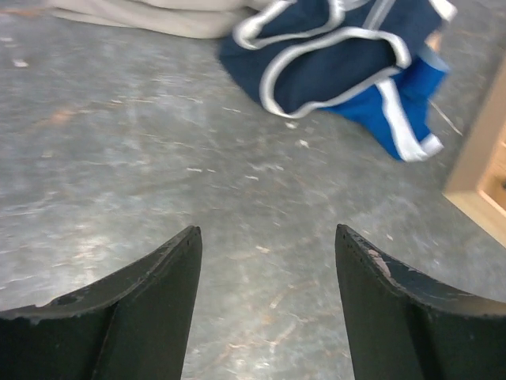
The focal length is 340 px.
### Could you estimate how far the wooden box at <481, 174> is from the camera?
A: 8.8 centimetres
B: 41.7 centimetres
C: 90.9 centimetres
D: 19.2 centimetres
B

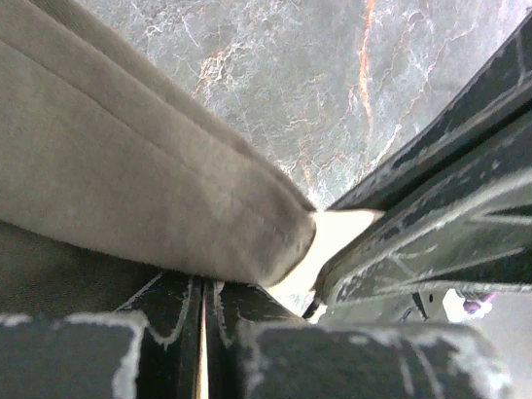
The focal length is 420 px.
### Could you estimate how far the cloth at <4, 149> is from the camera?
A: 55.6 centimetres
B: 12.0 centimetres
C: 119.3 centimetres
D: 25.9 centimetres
B

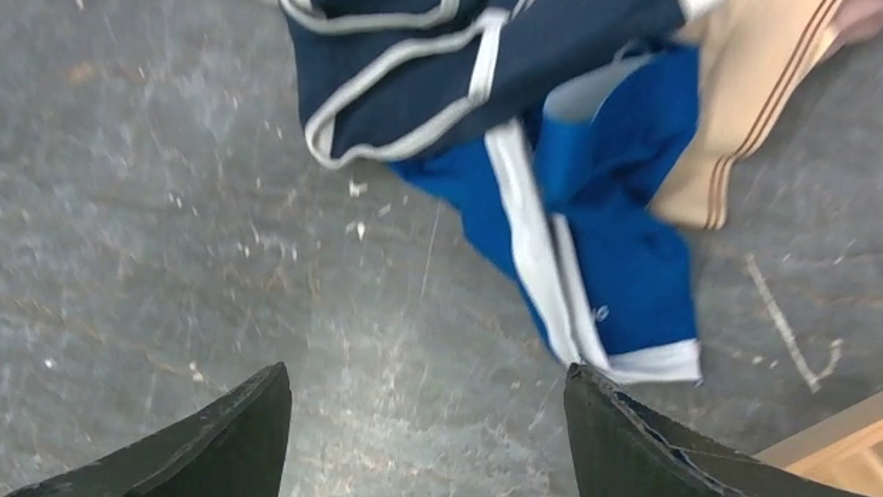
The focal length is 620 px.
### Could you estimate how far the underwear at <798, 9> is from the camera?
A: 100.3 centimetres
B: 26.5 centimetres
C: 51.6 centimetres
B

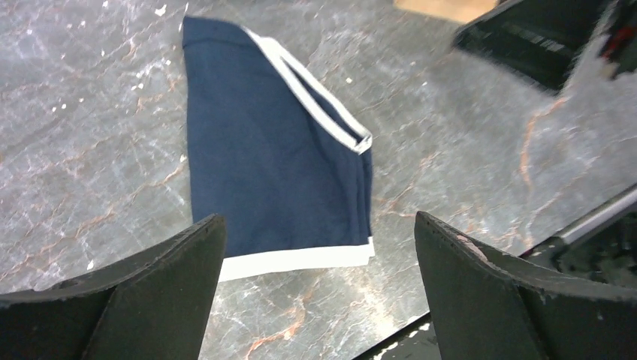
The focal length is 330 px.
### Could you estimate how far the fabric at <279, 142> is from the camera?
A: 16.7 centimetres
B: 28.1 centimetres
B

